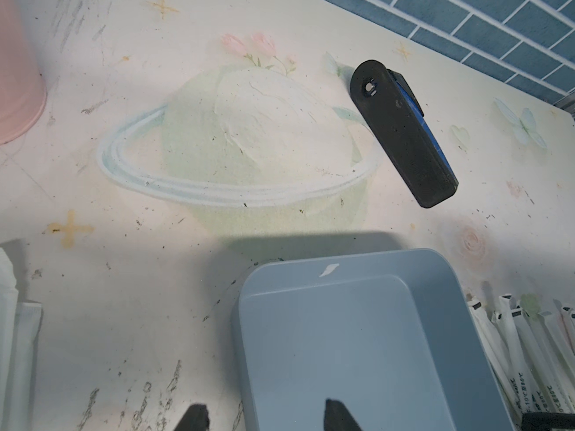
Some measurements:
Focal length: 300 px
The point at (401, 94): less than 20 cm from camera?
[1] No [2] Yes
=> 1
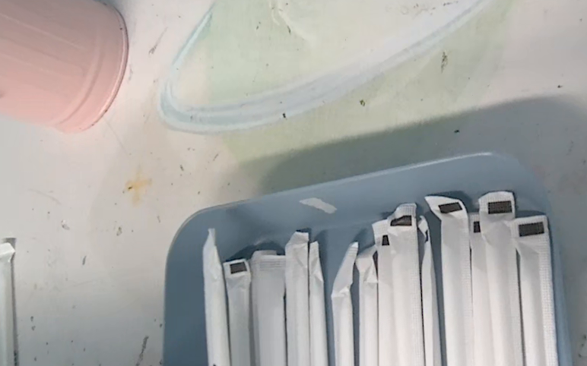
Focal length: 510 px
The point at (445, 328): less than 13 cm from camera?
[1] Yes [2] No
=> 2
